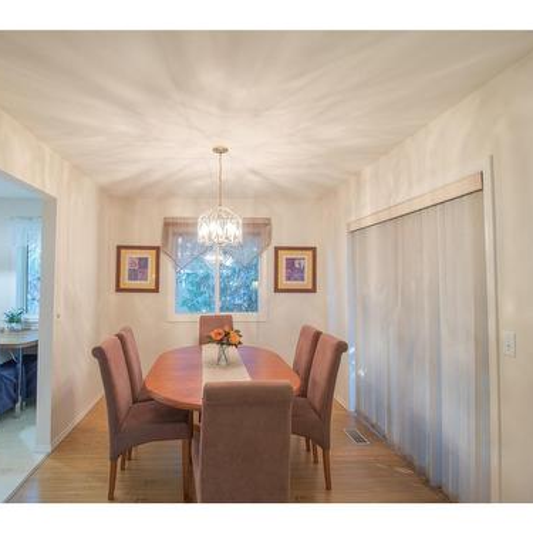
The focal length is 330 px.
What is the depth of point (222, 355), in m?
2.629
